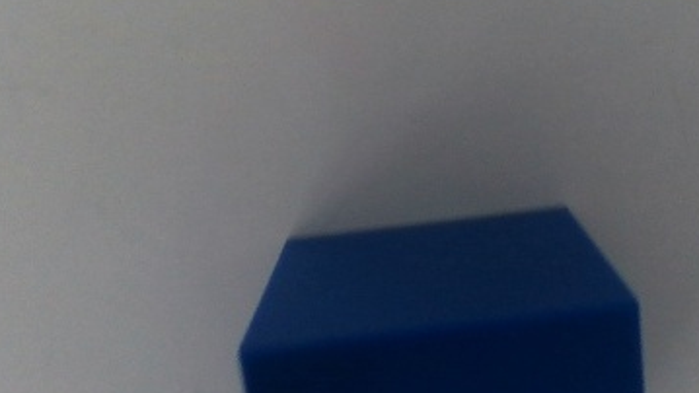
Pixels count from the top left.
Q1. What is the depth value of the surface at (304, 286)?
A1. 142 mm

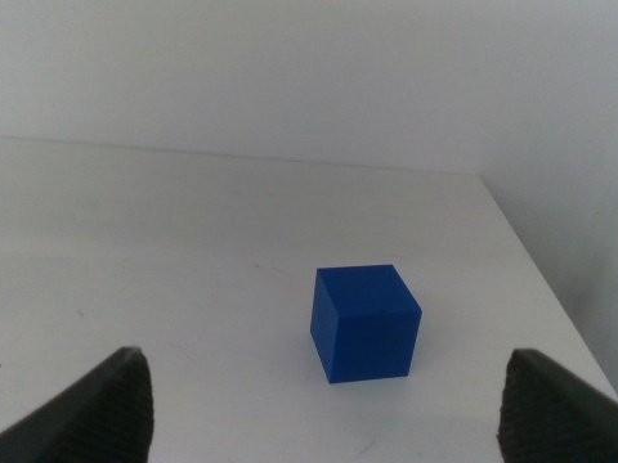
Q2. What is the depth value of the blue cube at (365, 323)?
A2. 330 mm

